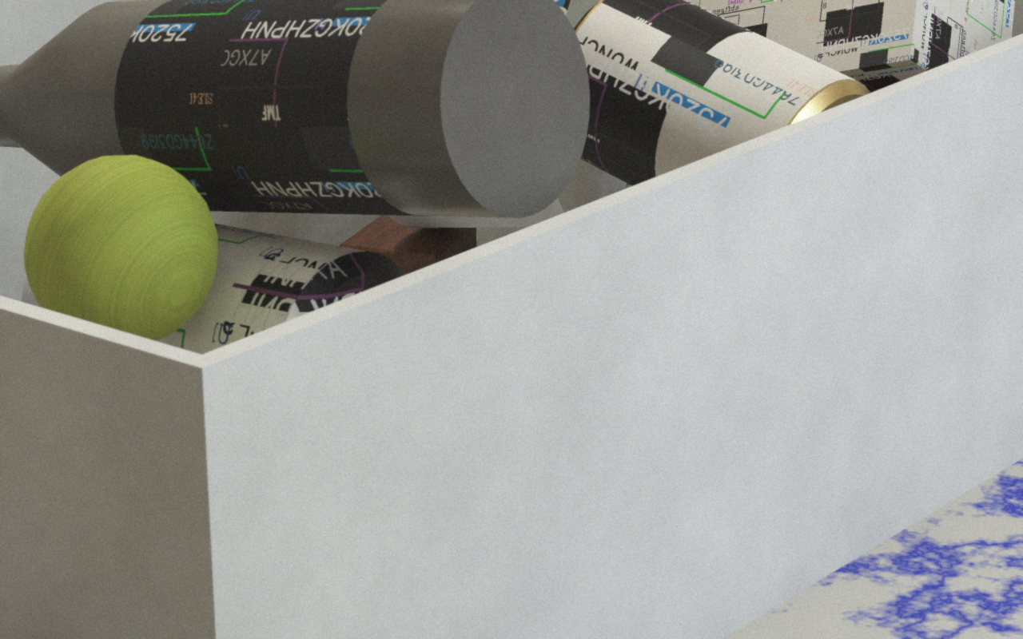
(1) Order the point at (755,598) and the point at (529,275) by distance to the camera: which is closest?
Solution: It looks like the point at (529,275) is nearer.
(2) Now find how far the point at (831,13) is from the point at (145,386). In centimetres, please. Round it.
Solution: I'd say 47 centimeters.
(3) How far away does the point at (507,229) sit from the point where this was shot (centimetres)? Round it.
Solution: 143 centimeters.
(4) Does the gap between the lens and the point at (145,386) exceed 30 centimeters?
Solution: yes
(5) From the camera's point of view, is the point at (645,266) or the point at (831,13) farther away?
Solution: the point at (831,13)
